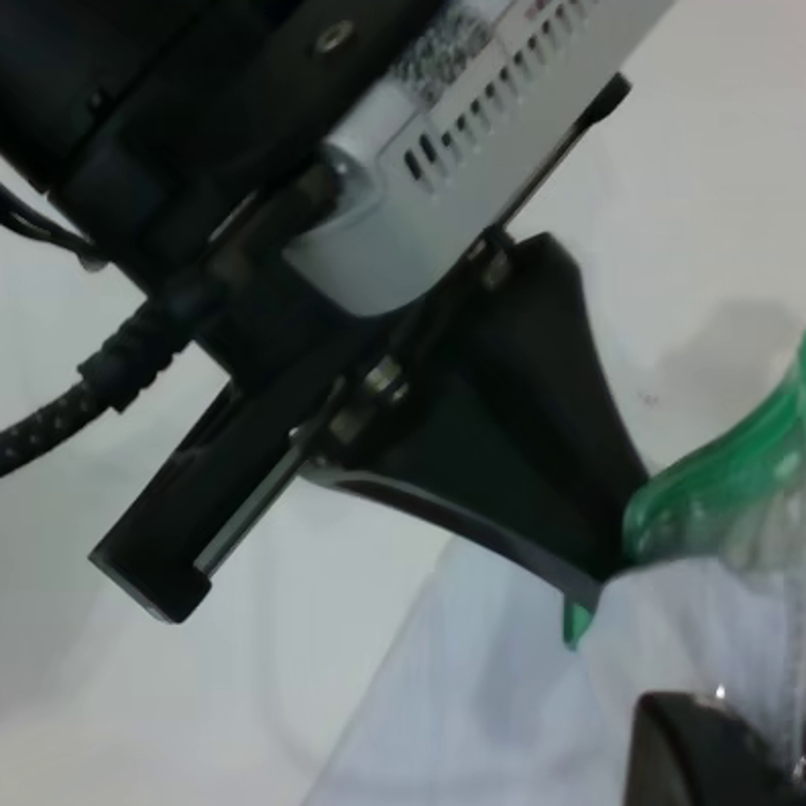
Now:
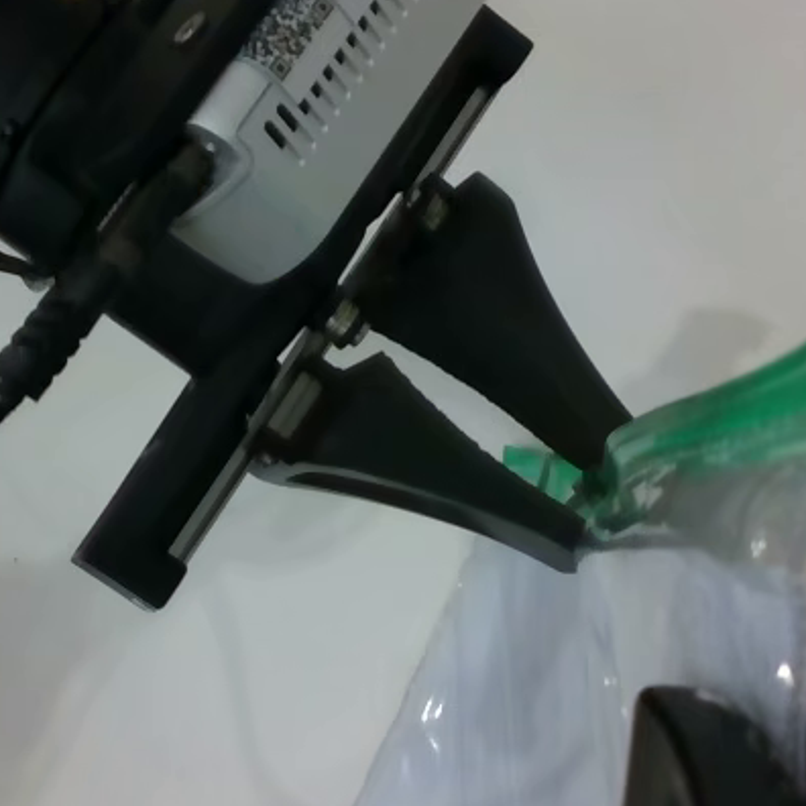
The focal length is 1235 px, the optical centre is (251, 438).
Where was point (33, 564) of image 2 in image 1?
[83, 461]
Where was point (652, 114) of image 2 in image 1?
[805, 3]
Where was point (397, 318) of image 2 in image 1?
moved
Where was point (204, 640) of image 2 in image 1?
[267, 552]
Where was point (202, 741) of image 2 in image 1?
[261, 658]
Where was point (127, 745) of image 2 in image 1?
[179, 657]
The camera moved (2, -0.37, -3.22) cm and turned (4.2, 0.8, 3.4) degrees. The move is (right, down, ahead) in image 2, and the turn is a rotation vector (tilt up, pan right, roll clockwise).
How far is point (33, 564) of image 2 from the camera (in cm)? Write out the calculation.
Match in image 1: (83, 461)
Lens distortion: small
With the camera's turn undone = (83, 461) rotated by (-4.2, -0.8, -3.4) degrees = (69, 562)
Parallax in x = 69 - 33 = 36 px
Pixels from centre = 69 - 251 = -182 px
Depth = (focal length · move right - pixels from centre · move ahead) / parallax = (1235 · 2 - (-182) · (-3.22)) / 36 = (2470 - 586.04) / 36 = 1883.96 / 36 = 52.3 cm
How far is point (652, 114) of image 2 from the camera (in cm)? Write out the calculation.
Match in image 1: (805, 3)
Lens distortion: small
With the camera's turn undone = (805, 3) rotated by (-4.2, -0.8, -3.4) degrees = (748, 74)
Parallax in x = 748 - 652 = 96 px
Pixels from centre = 748 - 251 = 497 px
Depth = (focal length · move right - pixels from centre · move ahead) / parallax = (1235 · 2 - 497 · (-3.22)) / 96 = (2470 - (-1600.34)) / 96 = 4070.34 / 96 = 42.4 cm
